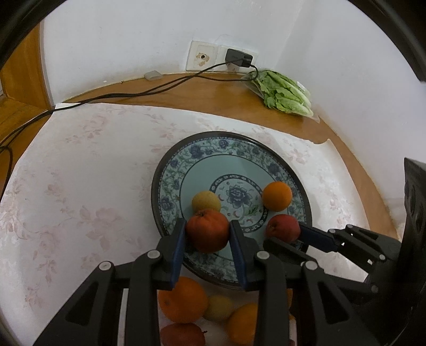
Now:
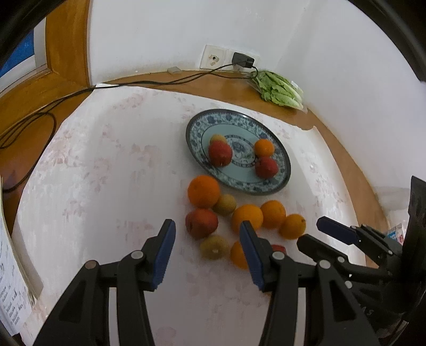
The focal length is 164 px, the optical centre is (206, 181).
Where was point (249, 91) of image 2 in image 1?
[248, 97]
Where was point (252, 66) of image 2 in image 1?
[250, 64]
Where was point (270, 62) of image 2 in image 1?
[269, 60]
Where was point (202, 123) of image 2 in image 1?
[181, 161]
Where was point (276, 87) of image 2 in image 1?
[281, 90]
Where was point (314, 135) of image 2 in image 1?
[329, 149]
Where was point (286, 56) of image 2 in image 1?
[287, 53]
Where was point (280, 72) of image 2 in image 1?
[281, 71]
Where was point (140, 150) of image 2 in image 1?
[90, 218]
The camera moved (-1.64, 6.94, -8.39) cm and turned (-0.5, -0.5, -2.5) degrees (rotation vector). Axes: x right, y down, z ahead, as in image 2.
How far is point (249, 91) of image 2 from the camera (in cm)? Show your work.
Same point in image 1: (248, 97)
Lens distortion: too large to triangulate
Depth by eye ≈ 42.7 cm
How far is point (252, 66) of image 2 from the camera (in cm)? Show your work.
Same point in image 1: (250, 64)
Lens distortion: too large to triangulate
Depth by eye ≈ 43.2 cm
